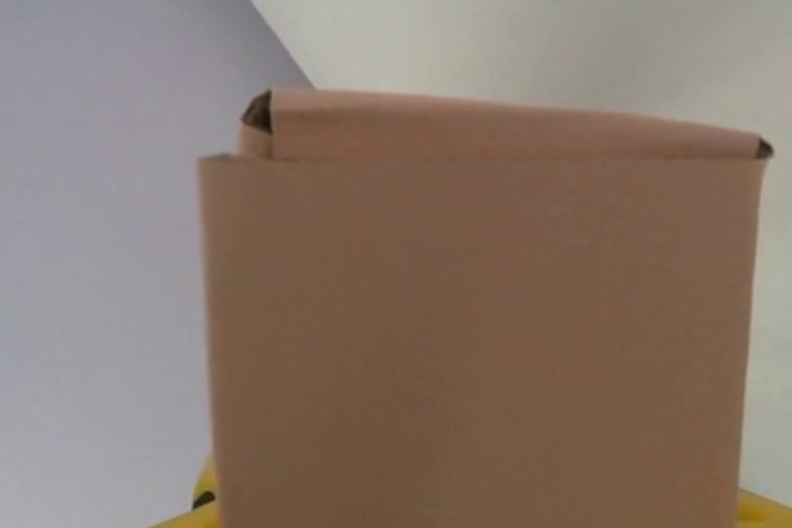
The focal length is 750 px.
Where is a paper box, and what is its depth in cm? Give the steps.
Position in the image: (479, 307)
Opposite edges: (213, 392), (743, 392)
Span in the image = 743 - 213 = 530 px
True span ~ 4.1 cm
Distance from the camera = focal length * true span / span in the image = 750 * 4.1 / 530 = 5.8 cm
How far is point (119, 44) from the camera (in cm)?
70.9
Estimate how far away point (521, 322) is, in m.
0.06
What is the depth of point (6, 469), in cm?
65.6
